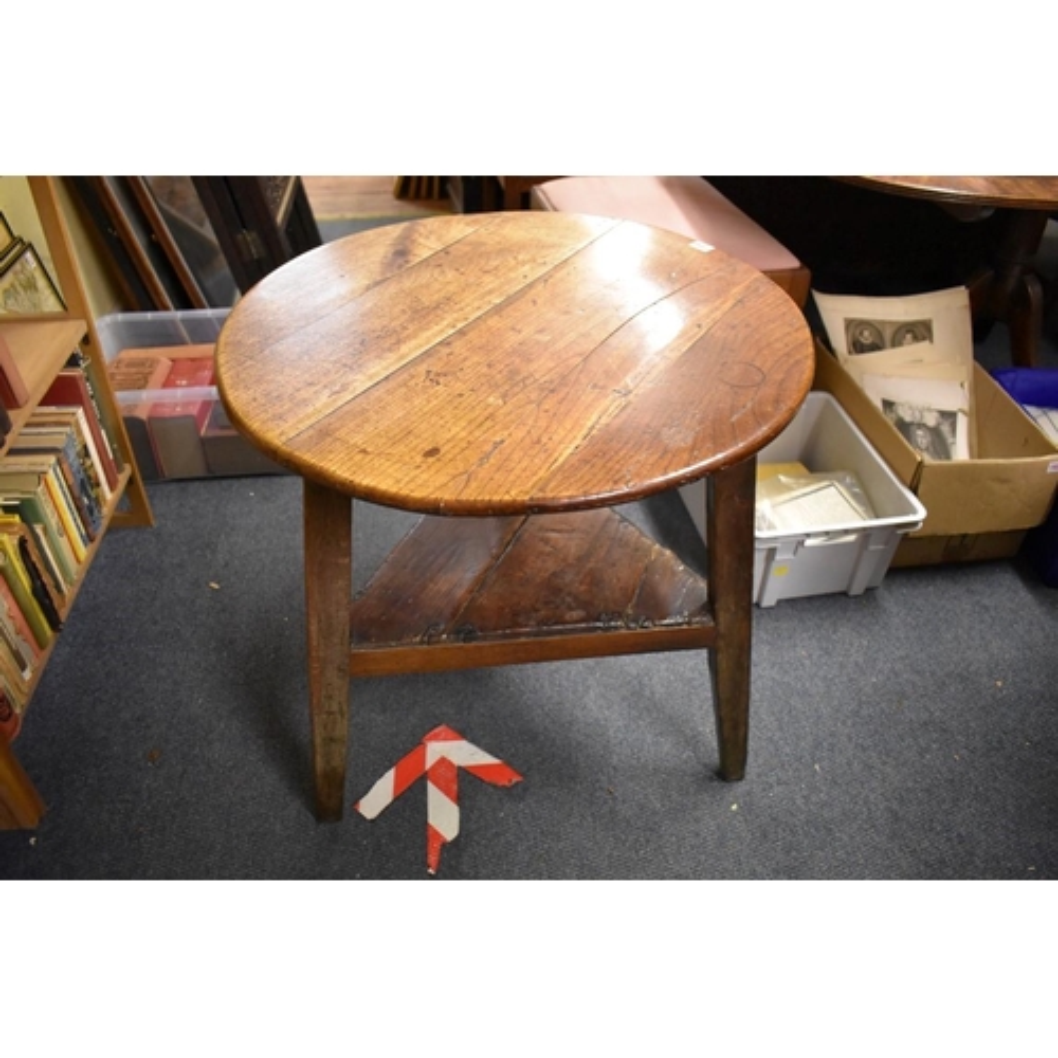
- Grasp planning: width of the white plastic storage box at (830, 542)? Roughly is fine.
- 0.3 meters
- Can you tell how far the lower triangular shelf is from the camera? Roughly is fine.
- 1.5 meters
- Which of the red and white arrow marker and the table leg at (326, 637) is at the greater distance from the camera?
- The red and white arrow marker
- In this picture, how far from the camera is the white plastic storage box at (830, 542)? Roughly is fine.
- 1.9 meters
